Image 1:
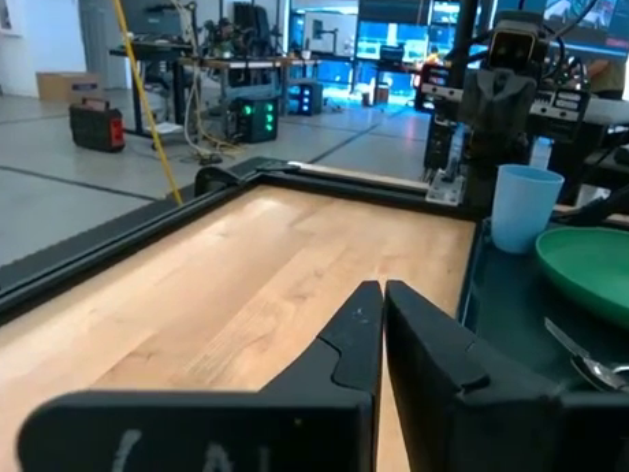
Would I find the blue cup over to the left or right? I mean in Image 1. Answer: Right
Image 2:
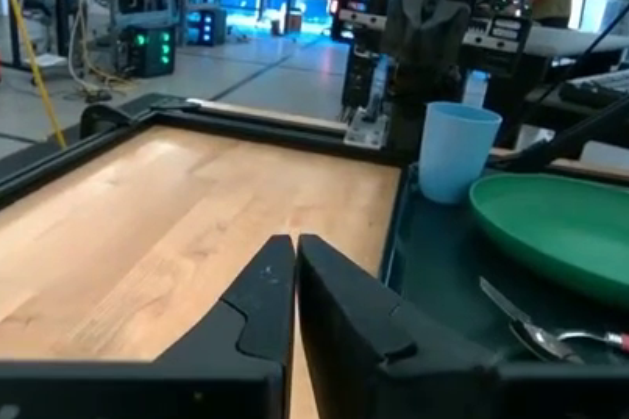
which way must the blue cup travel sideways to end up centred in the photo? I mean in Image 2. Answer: Left
